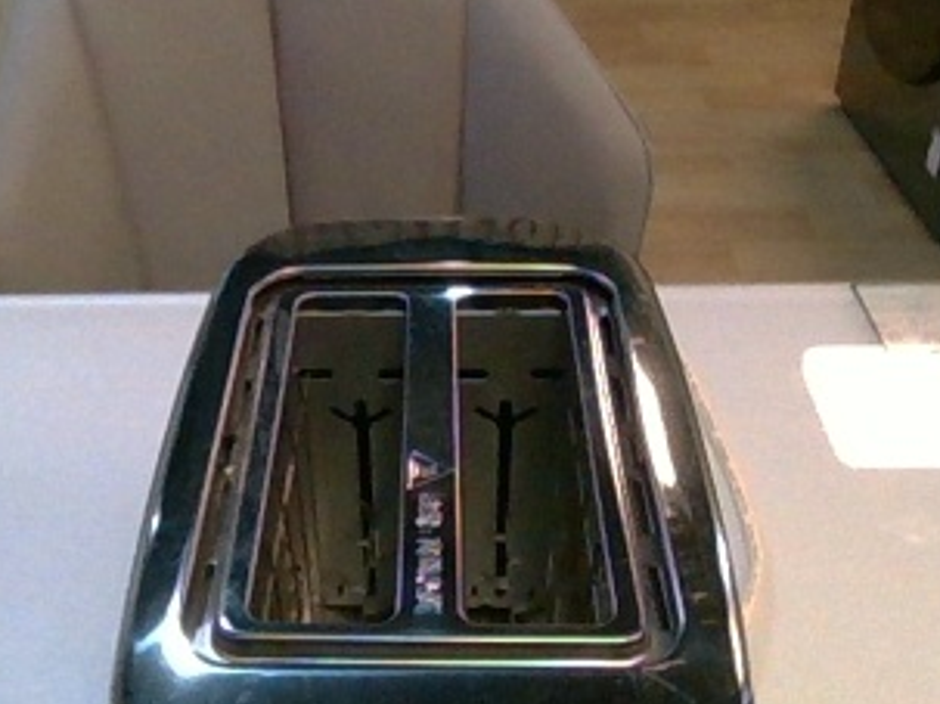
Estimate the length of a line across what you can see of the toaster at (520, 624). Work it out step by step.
Physical size ≈ 14.8 cm
Edge pixels: (125, 624), (739, 624)
Size in the image = 739 − 125 = 614 px
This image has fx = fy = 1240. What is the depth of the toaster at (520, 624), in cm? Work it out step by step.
Depth = focal length × physical size ÷ size in the image = 1240 × 14.8 ÷ 614 = 29.9 cm
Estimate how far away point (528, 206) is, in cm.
92.2
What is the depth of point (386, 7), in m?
0.918
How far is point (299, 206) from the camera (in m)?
0.960
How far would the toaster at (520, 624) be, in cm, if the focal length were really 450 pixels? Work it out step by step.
Depth = focal length × physical size ÷ size in the image = 450 × 14.8 ÷ 614 = 10.8 cm
